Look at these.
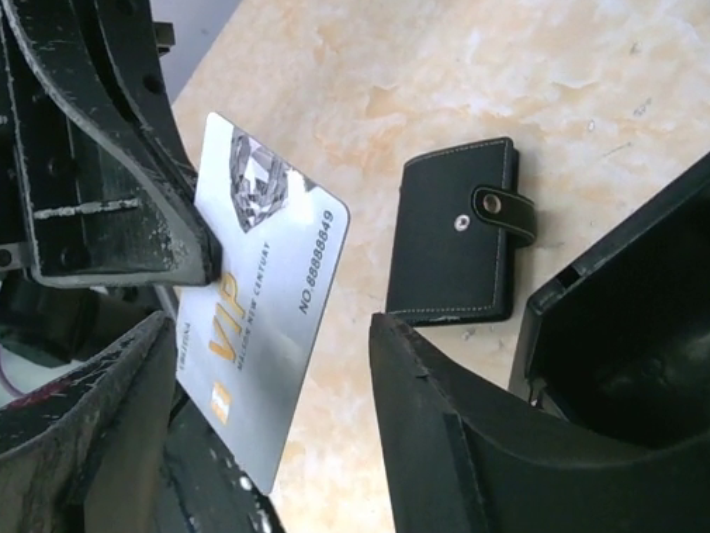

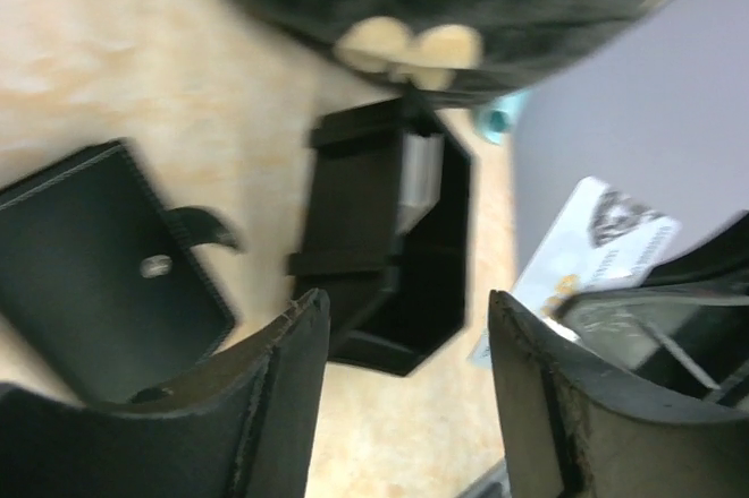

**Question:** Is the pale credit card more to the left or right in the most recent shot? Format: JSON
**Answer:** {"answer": "right"}

